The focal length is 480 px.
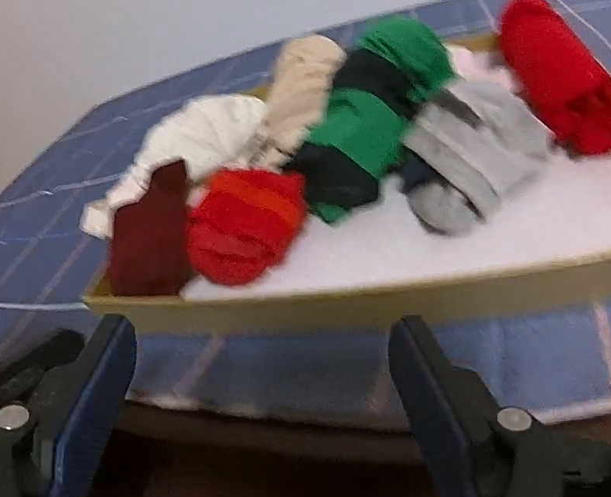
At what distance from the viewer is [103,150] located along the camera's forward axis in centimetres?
56.2

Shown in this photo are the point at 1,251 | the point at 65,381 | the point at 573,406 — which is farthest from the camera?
the point at 1,251

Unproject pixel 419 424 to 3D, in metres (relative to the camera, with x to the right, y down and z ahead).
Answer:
(0.024, 0.038, 0.096)

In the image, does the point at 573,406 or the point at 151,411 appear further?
the point at 151,411

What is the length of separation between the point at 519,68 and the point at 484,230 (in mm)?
114

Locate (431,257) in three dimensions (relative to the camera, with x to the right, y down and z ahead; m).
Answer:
(0.060, 0.005, 0.225)

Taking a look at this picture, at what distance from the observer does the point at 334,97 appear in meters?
0.261

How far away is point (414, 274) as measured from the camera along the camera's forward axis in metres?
0.222

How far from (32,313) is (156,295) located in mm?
163

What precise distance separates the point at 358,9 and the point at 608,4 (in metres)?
0.325

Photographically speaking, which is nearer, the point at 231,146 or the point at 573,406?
the point at 573,406

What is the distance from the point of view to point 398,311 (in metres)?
0.191

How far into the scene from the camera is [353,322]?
0.203 meters

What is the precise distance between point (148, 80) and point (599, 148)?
68.5 cm

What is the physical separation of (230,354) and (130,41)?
63.0 cm

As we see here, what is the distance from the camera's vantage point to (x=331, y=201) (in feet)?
0.836

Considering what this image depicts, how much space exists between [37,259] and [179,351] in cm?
25.1

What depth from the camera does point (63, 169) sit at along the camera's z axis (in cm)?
56.9

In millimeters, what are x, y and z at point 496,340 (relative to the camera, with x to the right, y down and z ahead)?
(74, 37, 175)

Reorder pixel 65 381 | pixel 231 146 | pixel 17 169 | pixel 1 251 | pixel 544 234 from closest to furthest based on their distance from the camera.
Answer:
pixel 65 381
pixel 544 234
pixel 231 146
pixel 1 251
pixel 17 169

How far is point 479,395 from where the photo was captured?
3.44 inches

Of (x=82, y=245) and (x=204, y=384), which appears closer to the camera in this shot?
(x=204, y=384)

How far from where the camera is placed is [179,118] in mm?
305
